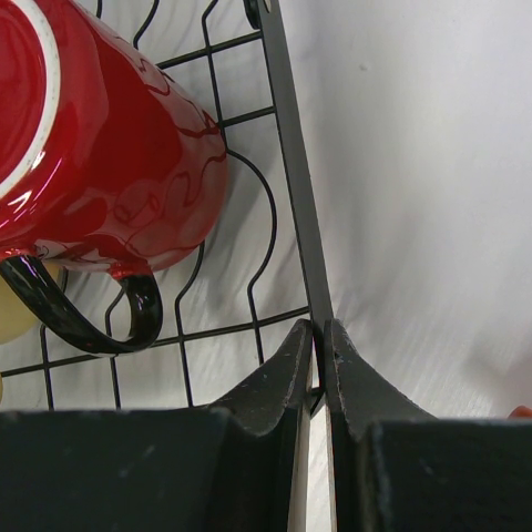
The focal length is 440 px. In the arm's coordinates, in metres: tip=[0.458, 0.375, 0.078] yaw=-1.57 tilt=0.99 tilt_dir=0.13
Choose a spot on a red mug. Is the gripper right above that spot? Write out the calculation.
Red mug: at (102, 163)
Where the gripper would land: (343, 325)
Offset right in the image ≈ -0.050 m
Offset up in the image ≈ 0.045 m
Image right, in the arm's axes = (cos(yaw), sin(yaw)) = (cos(-1.57), sin(-1.57)) = (0.001, -1.000)
Image up, in the arm's axes = (-sin(yaw), cos(yaw)) = (1.000, 0.001)
Move = offset right · image right + offset up · image up = -0.050 · (0.001, -1.000) + 0.045 · (1.000, 0.001) = (0.045, 0.050) m
Goal = tip + move = (0.458, 0.375) + (0.045, 0.050) = (0.503, 0.425) m
Length of the move = √(0.045² + 0.050²) = 0.067 m
Lined up (within 0.02 m)? 0.067 ≥ 0.02, so no
